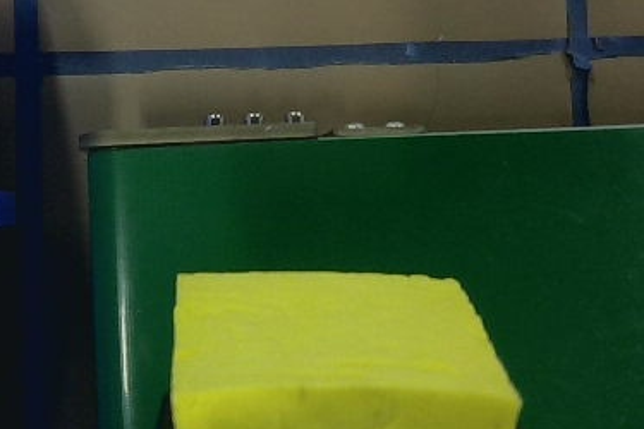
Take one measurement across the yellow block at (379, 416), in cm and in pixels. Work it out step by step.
Physical span ~ 5.4 cm
Edges: (174, 416), (517, 416)
Span in the image = 517 - 174 = 343 px
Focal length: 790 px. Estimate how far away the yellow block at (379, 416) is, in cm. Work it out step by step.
Depth = focal length * physical span / span in the image = 790 * 5.4 / 343 = 12.4 cm
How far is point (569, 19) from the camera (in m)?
0.355
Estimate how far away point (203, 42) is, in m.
0.341
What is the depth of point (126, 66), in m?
0.338
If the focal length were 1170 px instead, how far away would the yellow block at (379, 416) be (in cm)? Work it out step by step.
Depth = focal length * physical span / span in the image = 1170 * 5.4 / 343 = 18.4 cm
